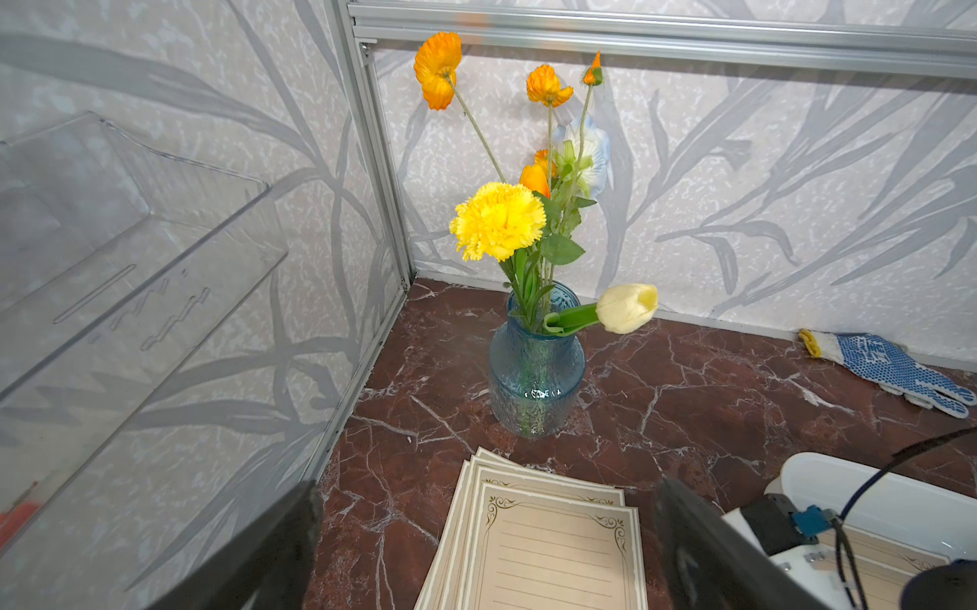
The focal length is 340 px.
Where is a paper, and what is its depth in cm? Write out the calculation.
Pixel: (554, 551)
Endpoints: (466, 546), (639, 546)
Apparent size = 639 - 466 = 173 px
Actual size: about 19.8 cm
Depth = focal length * actual size / apparent size = 340 * 19.8 / 173 = 38.9 cm
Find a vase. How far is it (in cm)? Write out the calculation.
Pixel: (537, 365)
Endpoints: (489, 354), (578, 389)
Apparent size = sqrt((578 - 489)^2 + (389 - 354)^2) = 96 px
Actual size: about 11.3 cm
Depth = focal length * actual size / apparent size = 340 * 11.3 / 96 = 40.0 cm
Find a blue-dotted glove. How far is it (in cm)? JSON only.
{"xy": [866, 354], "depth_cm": 53.9}
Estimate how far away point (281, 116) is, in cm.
36.7
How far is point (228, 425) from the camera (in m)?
0.365
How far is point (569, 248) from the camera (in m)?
0.342
